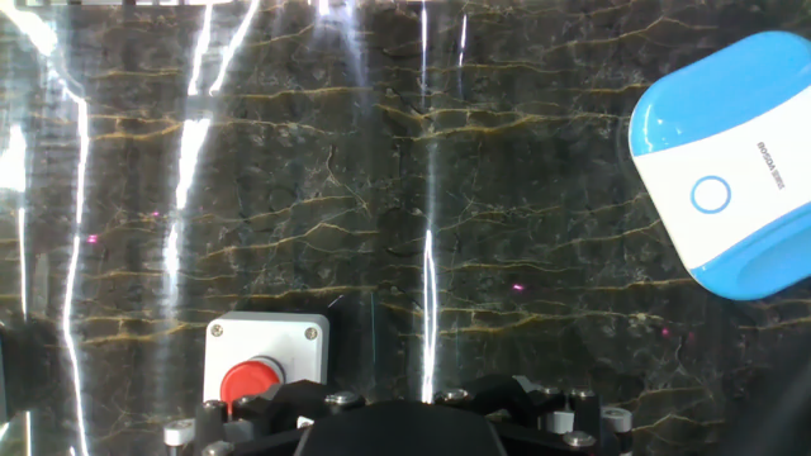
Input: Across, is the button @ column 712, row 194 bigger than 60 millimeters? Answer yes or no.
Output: no
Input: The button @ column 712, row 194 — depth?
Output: 398 millimeters
